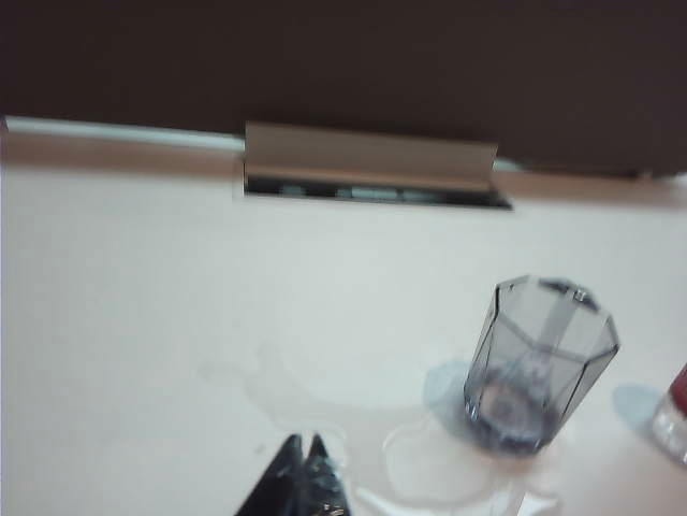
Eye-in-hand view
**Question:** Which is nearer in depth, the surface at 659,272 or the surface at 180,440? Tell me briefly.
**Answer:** The surface at 180,440 is nearer the lens.

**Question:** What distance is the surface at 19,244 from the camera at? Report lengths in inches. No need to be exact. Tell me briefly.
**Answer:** The depth is 18in.

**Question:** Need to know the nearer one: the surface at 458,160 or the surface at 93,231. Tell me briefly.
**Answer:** The surface at 93,231 is nearer.

